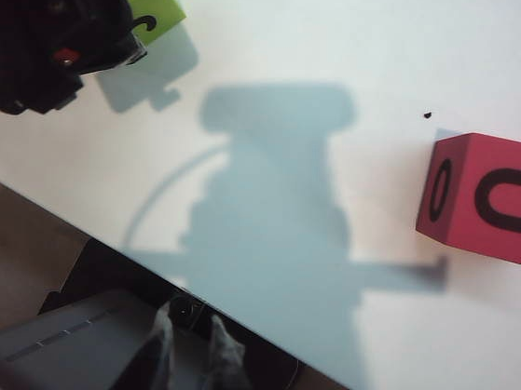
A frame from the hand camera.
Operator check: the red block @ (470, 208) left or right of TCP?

Pretty sure it's right.

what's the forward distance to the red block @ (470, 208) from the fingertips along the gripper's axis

Around 8.5 centimetres to go.

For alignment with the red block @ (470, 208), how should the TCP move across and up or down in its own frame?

It's 11.0 centimetres right and 2.9 centimetres down.

